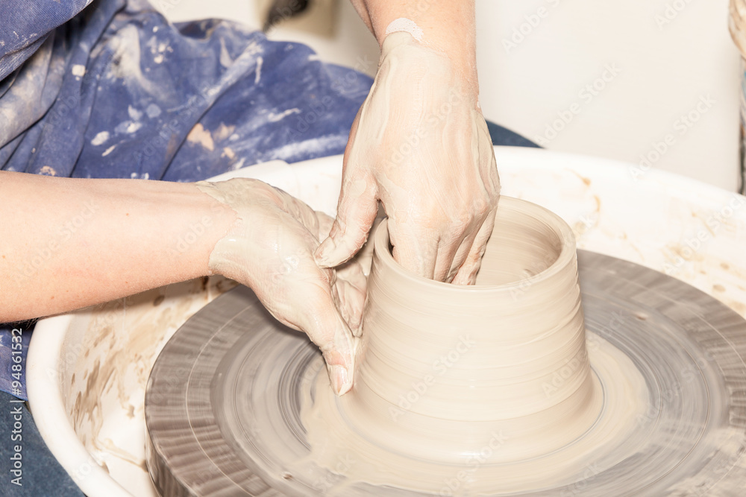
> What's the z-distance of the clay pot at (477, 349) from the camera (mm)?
693
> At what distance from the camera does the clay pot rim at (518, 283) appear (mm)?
690
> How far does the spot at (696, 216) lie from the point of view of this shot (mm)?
904
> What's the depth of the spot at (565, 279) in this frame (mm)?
708
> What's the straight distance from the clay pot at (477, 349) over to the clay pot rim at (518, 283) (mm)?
46
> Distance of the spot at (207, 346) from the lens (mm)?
818
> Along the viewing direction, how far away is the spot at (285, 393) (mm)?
776
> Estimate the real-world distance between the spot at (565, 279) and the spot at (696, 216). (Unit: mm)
243
